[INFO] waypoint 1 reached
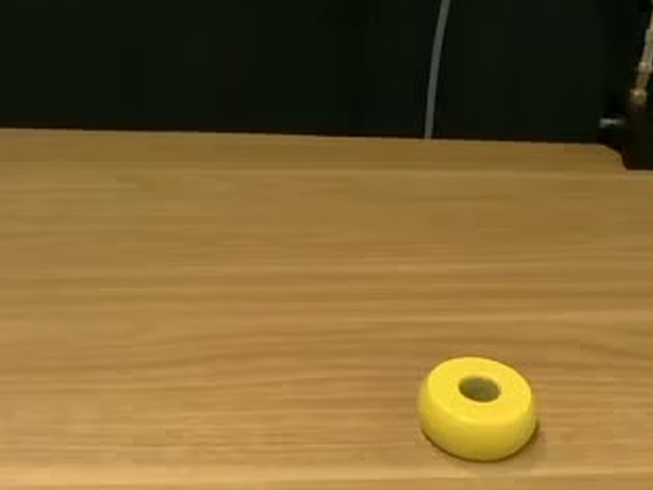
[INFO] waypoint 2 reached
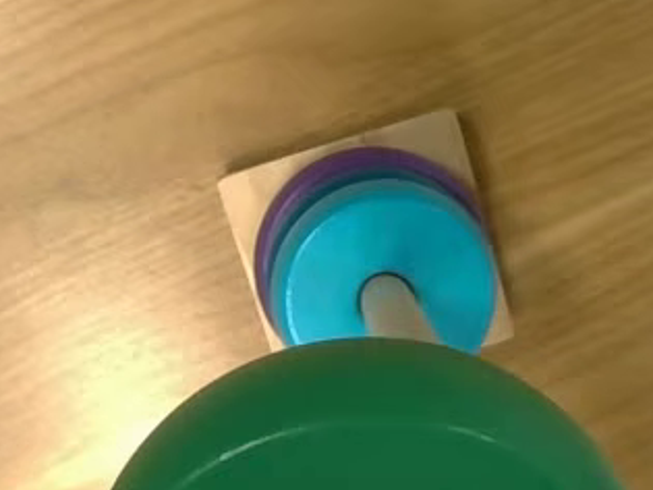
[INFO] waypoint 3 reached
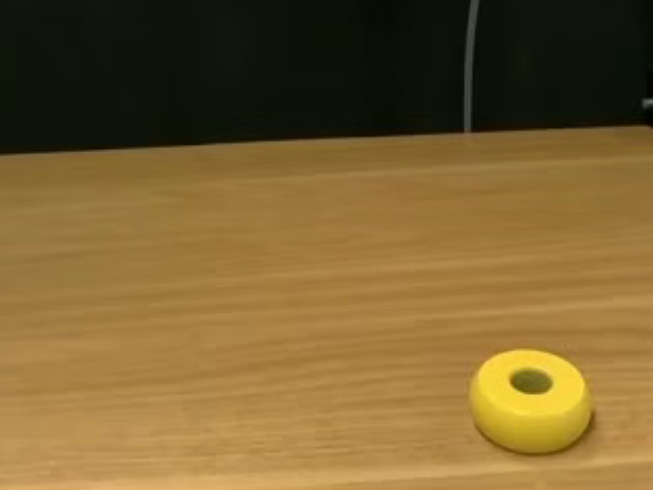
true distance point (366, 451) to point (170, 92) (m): 0.465
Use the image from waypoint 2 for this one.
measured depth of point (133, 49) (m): 0.285
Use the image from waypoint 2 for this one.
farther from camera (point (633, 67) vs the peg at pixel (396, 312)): point (633, 67)
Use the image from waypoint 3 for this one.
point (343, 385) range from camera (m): 0.355
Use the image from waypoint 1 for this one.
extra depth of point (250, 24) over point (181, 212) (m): 0.184
